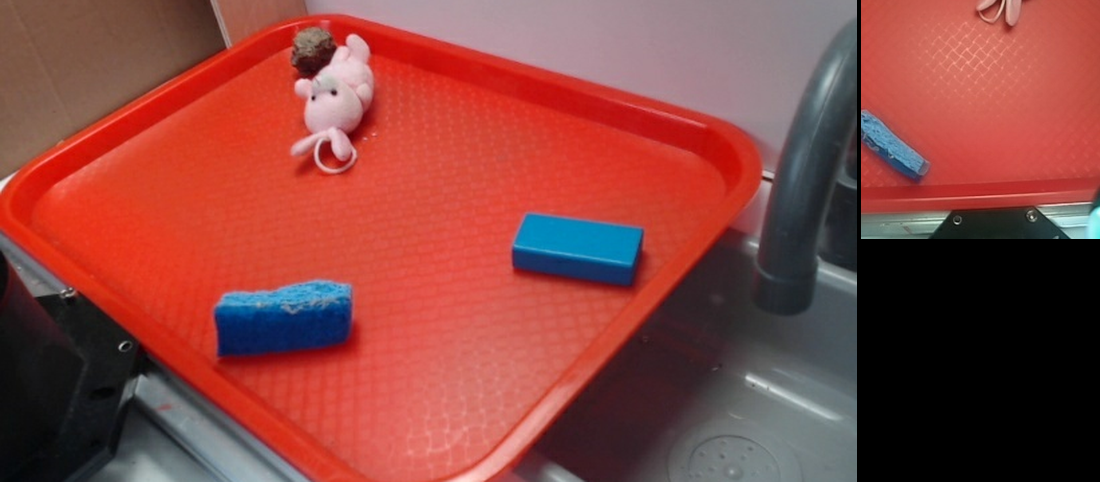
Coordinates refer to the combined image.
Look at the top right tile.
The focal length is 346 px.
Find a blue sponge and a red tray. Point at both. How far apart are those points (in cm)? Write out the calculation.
Blue sponge: pixel (888, 144), depth ~ 26.2 cm
Red tray: pixel (963, 194), depth ~ 27.6 cm
Difference across the image ~ 7.0 cm
Depth difference = 27.6 - 26.2 = 1.4 cm
Straight-line distance = sqrt(difference across the image**2 + depth difference**2) = sqrt(7.0**2 + 1.4**2) = 7.1 cm
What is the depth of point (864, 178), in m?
0.28
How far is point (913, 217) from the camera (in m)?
0.28
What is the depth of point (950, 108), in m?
0.29
